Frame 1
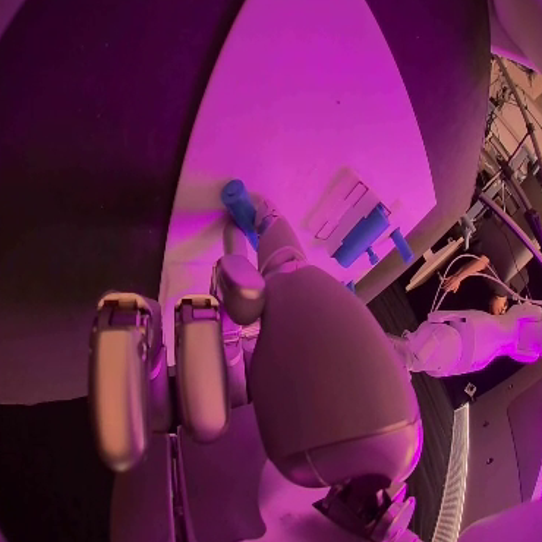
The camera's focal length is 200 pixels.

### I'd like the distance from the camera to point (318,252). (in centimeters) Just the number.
22.0

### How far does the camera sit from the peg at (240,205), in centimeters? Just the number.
11.2

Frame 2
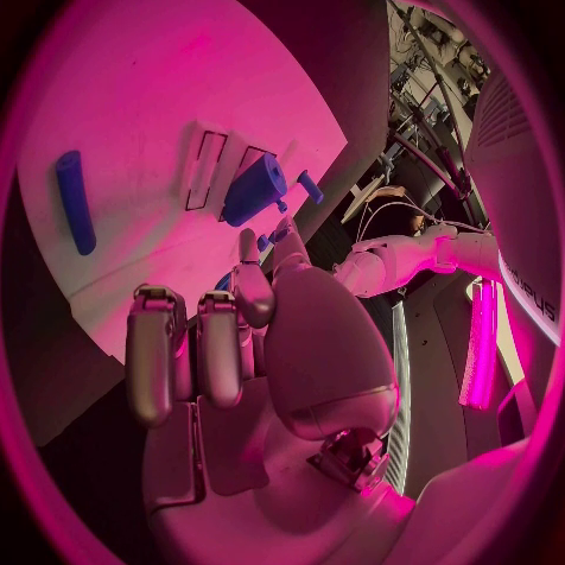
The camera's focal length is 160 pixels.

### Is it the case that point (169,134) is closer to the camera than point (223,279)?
yes

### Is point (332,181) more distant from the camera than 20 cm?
yes

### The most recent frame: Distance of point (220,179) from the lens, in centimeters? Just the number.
11.3

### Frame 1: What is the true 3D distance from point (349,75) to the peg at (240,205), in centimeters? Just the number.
8.8

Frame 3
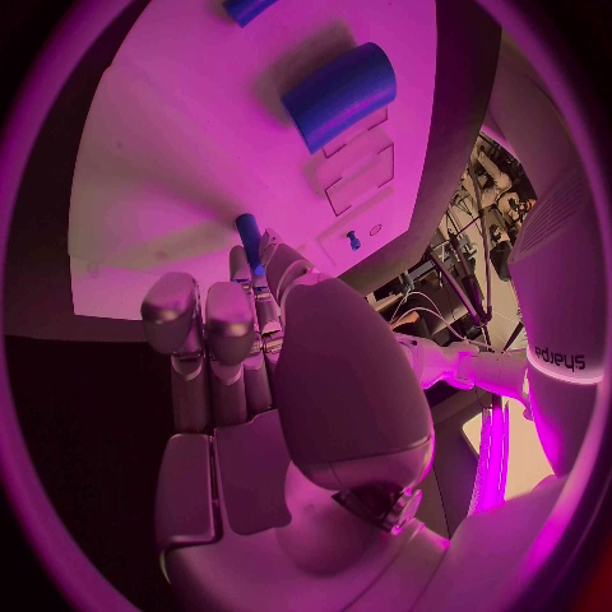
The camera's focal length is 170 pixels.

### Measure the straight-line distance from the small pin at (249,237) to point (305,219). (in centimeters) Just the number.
7.7

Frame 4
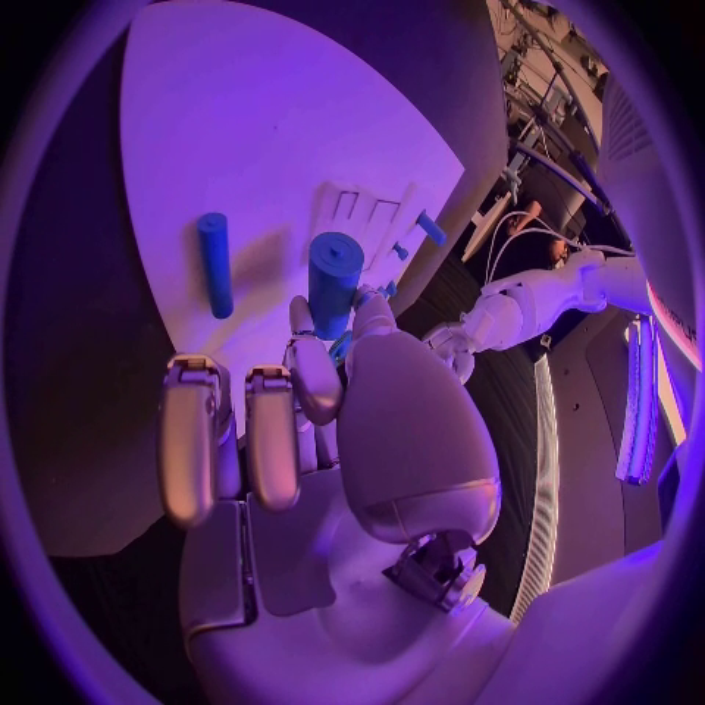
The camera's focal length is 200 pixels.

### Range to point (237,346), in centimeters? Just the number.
16.1

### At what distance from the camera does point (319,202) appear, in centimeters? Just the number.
12.1

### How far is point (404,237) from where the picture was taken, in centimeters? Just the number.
25.2

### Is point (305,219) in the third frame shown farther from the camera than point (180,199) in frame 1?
yes

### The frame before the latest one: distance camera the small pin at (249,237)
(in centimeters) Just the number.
12.9

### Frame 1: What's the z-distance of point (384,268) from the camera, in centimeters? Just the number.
46.0

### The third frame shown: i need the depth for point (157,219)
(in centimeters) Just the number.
10.0

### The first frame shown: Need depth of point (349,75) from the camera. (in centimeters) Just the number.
8.5

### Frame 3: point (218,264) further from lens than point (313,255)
no

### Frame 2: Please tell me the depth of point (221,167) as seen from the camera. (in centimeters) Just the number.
10.5

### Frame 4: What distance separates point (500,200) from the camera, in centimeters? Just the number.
107.5

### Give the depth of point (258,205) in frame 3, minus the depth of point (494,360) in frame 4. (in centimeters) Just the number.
-141.0

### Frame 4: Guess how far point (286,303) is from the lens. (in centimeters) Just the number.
17.5

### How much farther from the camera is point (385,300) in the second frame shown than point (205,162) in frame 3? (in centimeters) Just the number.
238.4

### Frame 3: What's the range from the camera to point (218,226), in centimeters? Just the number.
13.8

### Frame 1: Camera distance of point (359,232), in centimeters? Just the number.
17.5

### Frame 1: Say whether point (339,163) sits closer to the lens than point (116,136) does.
no

